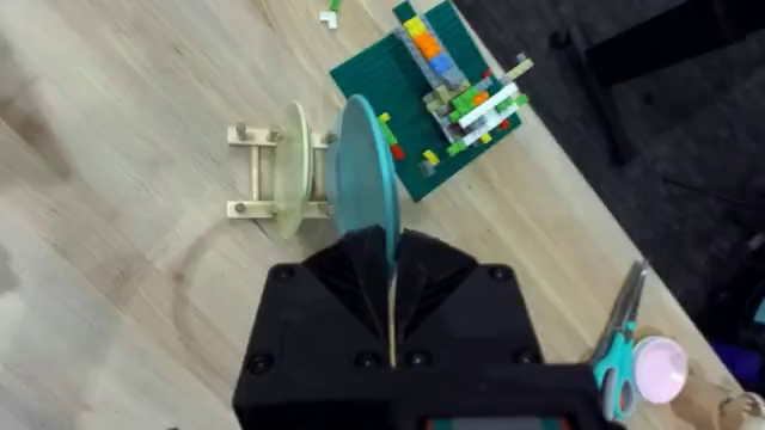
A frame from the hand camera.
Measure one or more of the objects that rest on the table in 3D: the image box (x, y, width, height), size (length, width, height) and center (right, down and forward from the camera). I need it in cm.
teal-handled scissors: [590, 260, 59, 160]; [18.7, 6.9, 3.0]; [28.3, 14.6, 52.4] cm

